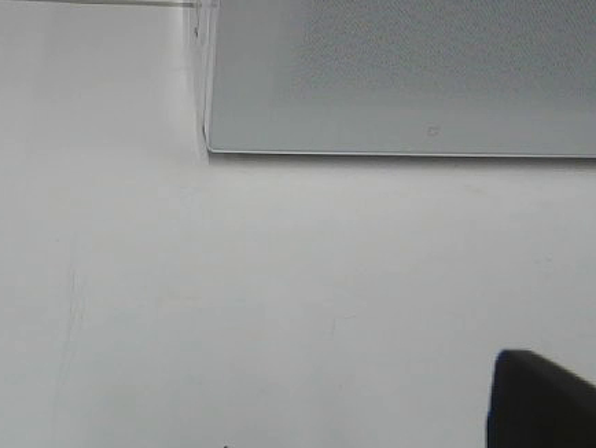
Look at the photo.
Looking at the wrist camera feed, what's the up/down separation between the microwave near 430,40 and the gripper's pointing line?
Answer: Up: 4.0 cm.
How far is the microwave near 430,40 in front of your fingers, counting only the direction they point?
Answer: 35.1 cm.
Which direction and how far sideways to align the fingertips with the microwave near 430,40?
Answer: Right: 13.9 cm.
